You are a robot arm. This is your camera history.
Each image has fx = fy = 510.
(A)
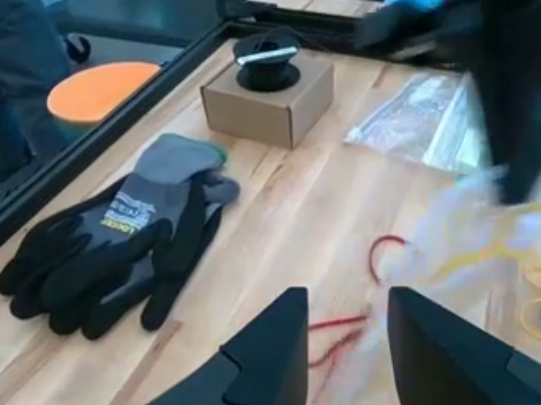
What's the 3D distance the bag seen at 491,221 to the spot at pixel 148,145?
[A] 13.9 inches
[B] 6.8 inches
A

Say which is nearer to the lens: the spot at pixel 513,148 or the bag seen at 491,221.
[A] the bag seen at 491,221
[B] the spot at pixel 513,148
B

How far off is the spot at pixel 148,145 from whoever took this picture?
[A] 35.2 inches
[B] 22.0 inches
B

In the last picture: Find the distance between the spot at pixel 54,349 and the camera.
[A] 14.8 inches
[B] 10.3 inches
A

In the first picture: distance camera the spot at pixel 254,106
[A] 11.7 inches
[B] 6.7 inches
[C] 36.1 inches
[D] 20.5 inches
D

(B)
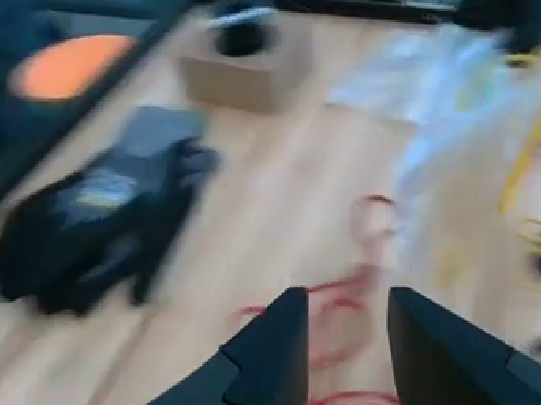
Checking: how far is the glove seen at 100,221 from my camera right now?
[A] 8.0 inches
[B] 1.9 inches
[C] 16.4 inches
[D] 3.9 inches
C

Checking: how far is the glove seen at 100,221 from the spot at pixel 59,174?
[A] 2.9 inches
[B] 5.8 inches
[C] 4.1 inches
C

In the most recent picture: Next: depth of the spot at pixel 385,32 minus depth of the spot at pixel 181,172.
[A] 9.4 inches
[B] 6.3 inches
B

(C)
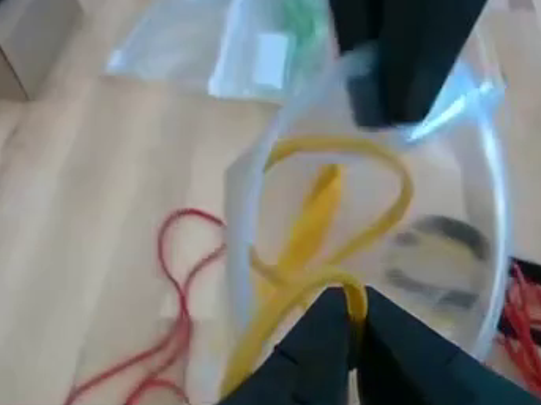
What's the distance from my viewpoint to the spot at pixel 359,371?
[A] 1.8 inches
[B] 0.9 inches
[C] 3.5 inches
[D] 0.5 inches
C

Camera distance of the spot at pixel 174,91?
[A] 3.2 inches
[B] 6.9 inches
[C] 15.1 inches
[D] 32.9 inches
C

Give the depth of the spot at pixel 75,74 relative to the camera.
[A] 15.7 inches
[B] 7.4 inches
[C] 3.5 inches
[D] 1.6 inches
A

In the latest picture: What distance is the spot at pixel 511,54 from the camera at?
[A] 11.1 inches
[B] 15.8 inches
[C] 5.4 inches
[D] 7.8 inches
B

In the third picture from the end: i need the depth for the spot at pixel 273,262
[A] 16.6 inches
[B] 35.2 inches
A

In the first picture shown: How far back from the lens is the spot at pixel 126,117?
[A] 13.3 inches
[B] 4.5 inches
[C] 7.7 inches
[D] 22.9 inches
D

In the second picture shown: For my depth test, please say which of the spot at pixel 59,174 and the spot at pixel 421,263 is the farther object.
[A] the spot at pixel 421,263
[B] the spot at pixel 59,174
B

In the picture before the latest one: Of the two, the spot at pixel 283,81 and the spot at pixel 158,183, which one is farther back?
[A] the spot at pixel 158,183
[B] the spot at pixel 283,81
B

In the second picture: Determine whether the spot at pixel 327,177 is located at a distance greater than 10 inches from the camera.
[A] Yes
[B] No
A

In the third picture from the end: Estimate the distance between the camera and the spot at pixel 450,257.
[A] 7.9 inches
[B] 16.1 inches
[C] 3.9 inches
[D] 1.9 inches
B

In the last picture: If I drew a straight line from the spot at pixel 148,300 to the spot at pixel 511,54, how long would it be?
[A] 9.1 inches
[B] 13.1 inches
B

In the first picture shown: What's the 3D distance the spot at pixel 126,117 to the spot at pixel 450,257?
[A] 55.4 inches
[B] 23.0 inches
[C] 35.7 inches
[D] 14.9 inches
D

